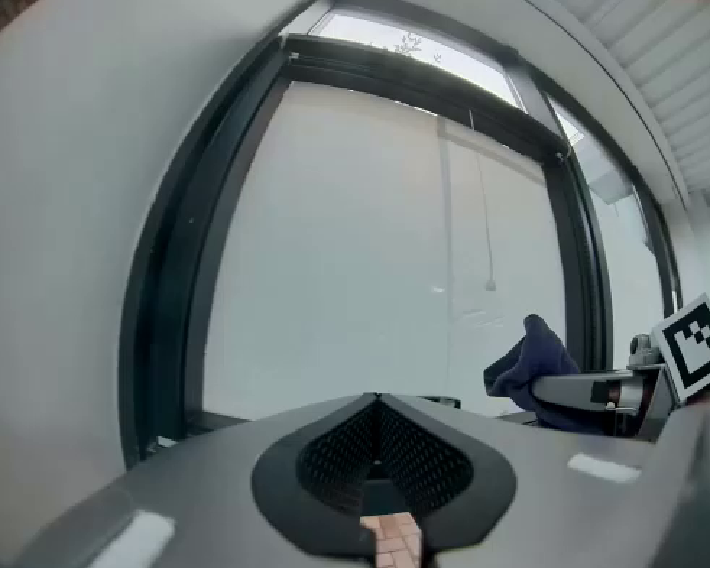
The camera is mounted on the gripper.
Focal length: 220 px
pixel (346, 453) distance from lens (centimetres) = 7.7
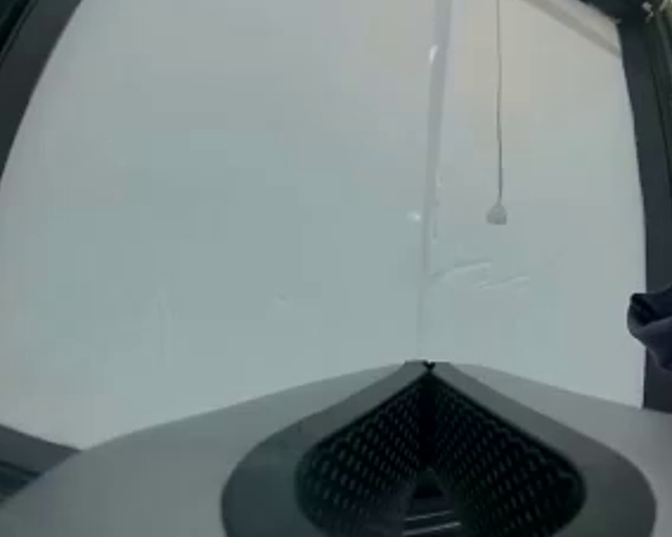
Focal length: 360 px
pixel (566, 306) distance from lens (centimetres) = 37.7
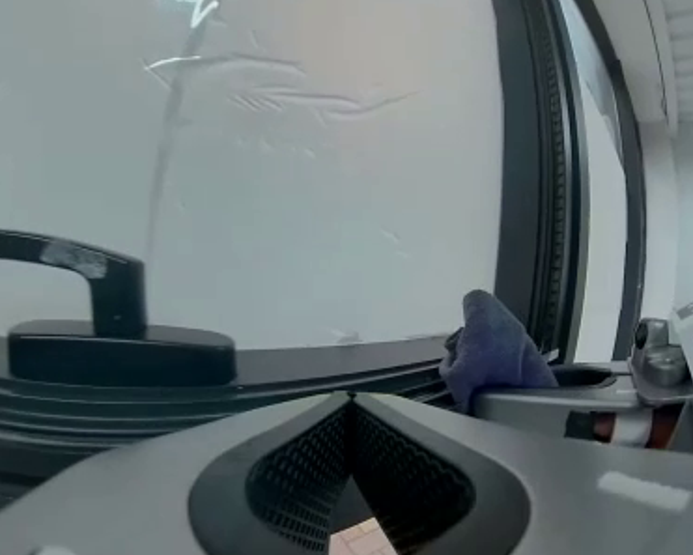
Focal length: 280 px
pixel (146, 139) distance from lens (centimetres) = 14.1
